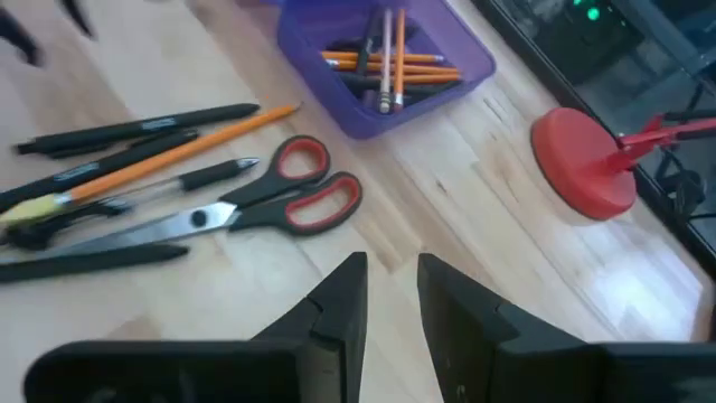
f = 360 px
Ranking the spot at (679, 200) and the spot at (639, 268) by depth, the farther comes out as the spot at (679, 200).
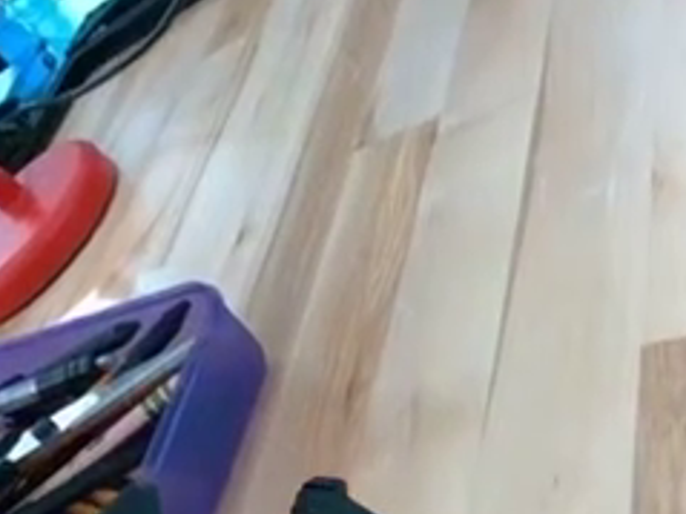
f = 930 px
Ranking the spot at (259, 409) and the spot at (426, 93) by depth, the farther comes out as the spot at (426, 93).
